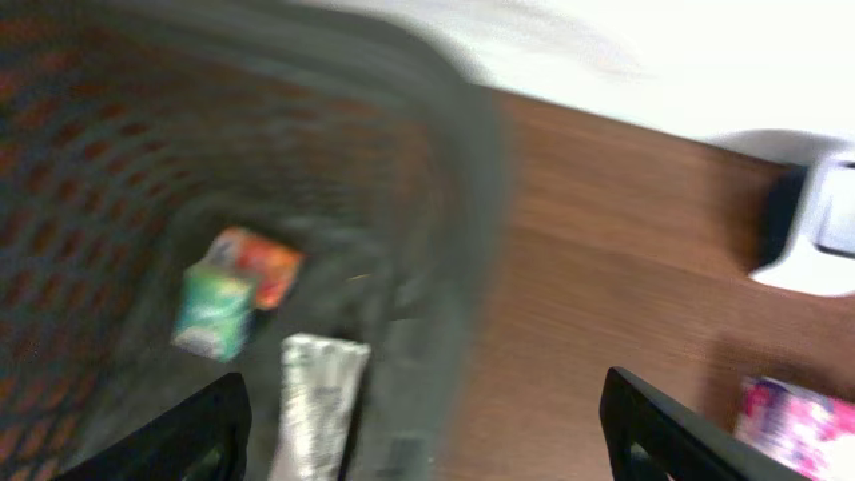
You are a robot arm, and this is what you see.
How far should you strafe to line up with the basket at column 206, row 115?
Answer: About 14.2 centimeters left.
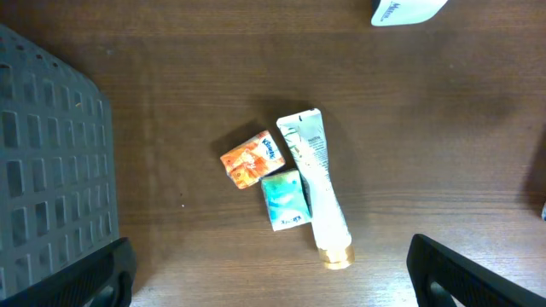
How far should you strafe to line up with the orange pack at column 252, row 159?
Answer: About 2.8 centimeters left.
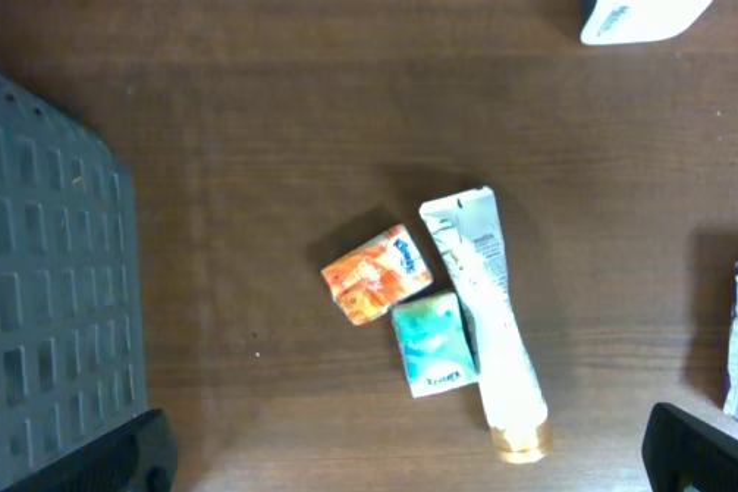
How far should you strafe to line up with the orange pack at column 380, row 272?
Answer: About 2.6 centimeters left.
